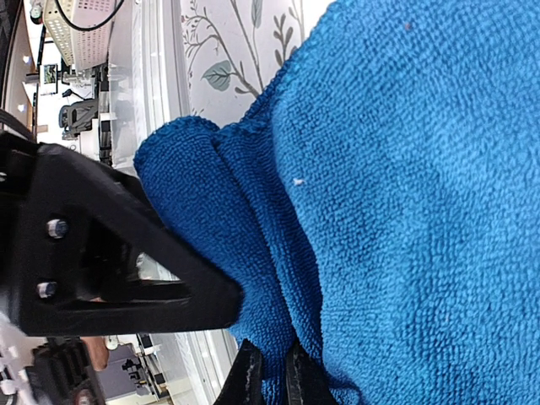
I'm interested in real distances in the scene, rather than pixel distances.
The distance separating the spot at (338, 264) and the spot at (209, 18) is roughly 13.6 cm.
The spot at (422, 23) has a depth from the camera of 4.3 cm.
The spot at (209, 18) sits 12.9 cm from the camera.
